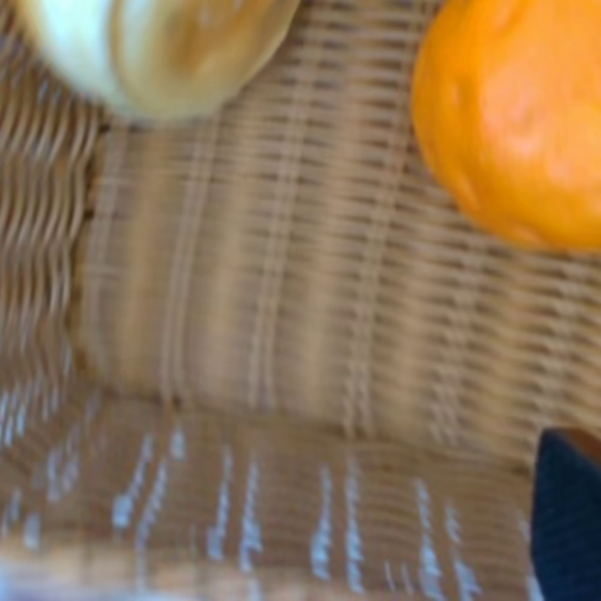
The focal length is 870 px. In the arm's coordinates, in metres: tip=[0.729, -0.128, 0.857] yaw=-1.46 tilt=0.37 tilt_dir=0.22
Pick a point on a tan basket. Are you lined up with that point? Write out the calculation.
Tan basket: pixel (218, 359)
Where the gripper would land: (244, 354)
Offset right in the picture ~ -0.008 m
Offset up in the picture ~ -0.001 m
Picture right, in the arm's axes = (cos(yaw), sin(yaw)) = (cos(-1.46), sin(-1.46)) = (0.111, -0.994)
Picture up, in the arm's axes = (-sin(yaw), cos(yaw)) = (0.994, 0.111)
Move = offset right * picture right + offset up * picture up = -0.008 * (0.111, -0.994) + (-0.001) * (0.994, 0.111) = (-0.002, 0.008) m
Target = tip + move = (0.729, -0.128) + (-0.002, 0.008) = (0.727, -0.120) m
Distance to move = sqrt((-0.002)**2 + 0.008**2) = 0.008 m
Lined up (within 0.02 m)? 0.008 < 0.02, so yes
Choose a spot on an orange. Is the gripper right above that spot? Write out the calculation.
Orange: pixel (543, 106)
Where the gripper would land: (244, 354)
Offset right in the picture ~ 0.067 m
Offset up in the picture ~ 0.063 m
Picture right, in the arm's axes = (cos(yaw), sin(yaw)) = (cos(-1.46), sin(-1.46)) = (0.111, -0.994)
Picture up, in the arm's axes = (-sin(yaw), cos(yaw)) = (0.994, 0.111)
Move = offset right * picture right + offset up * picture up = 0.067 * (0.111, -0.994) + 0.063 * (0.994, 0.111) = (0.070, -0.060) m
Target = tip + move = (0.729, -0.128) + (0.070, -0.060) = (0.799, -0.188) m
Distance to move = sqrt(0.070**2 + (-0.060)**2) = 0.092 m
Lined up (within 0.02 m)? 0.092 >= 0.02, so no
